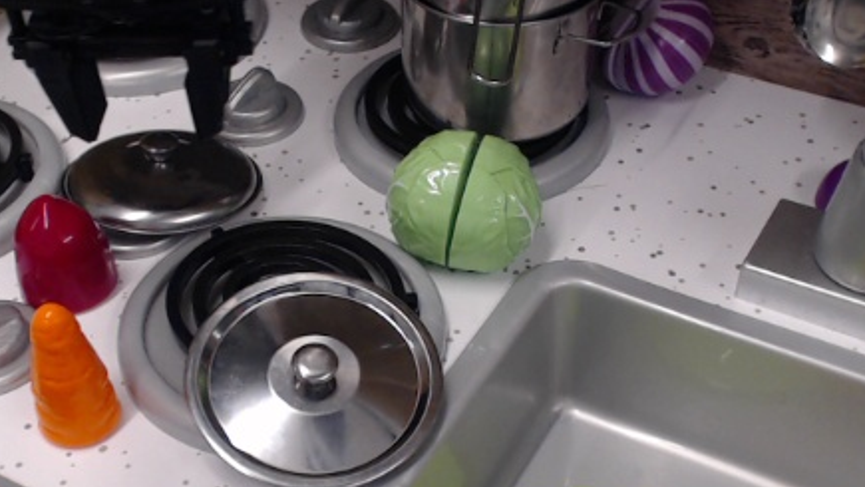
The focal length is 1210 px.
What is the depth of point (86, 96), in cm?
52.2
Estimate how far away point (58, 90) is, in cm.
50.5
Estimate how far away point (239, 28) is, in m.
0.492
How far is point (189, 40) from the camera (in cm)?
49.2
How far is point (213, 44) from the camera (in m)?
0.485
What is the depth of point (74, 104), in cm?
51.0
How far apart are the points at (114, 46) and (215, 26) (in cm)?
4.5
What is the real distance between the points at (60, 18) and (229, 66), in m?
0.072
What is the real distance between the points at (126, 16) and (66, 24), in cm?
4.0
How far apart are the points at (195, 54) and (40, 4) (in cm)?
6.4
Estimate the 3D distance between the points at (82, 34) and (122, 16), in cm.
3.0
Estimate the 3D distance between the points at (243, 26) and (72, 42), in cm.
7.1
